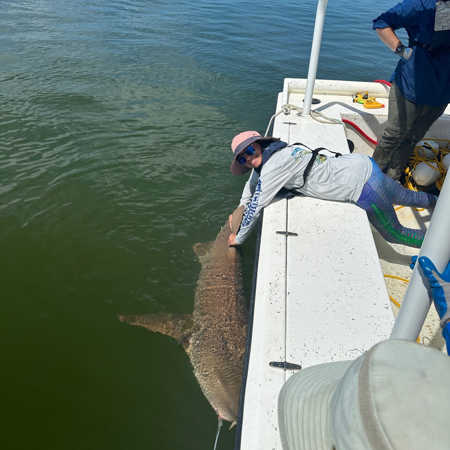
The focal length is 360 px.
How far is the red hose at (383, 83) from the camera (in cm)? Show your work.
Endpoints: (373, 81), (390, 86)
Real span ≈ 29.1 cm
Span in the image = √((390 - 373)² + (86 - 81)²) = 18 px
Depth = focal length · real span / span in the image = 360 · 29.1 / 18 = 582.0 cm
